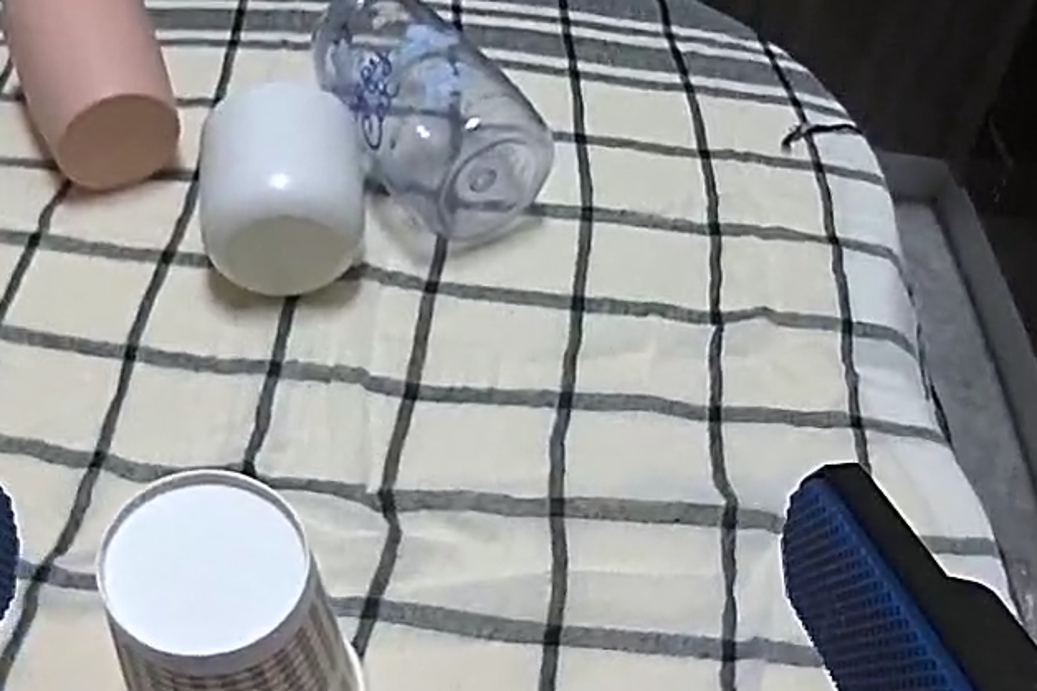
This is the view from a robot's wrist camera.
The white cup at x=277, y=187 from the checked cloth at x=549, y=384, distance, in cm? 12.9 cm
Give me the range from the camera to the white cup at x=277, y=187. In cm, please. 38.0 cm
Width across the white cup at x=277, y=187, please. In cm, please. 6.6 cm
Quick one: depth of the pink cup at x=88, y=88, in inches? 16.7 in
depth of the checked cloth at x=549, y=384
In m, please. 0.386 m
